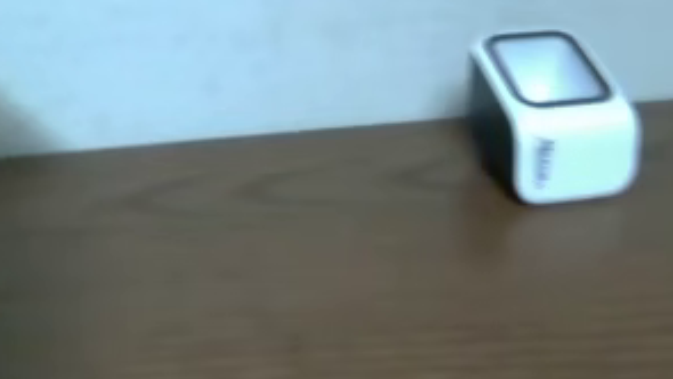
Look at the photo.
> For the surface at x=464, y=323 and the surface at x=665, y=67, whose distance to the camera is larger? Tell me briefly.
The surface at x=665, y=67 is deeper.
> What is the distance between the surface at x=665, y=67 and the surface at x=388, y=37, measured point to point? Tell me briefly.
Roughly 25.7 cm.
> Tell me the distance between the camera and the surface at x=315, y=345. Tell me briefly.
Its depth is about 38.2 cm.
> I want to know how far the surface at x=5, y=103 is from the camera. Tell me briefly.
Maybe 53.7 cm.
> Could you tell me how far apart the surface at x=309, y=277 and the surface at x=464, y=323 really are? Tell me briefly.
Approximately 9.5 cm.
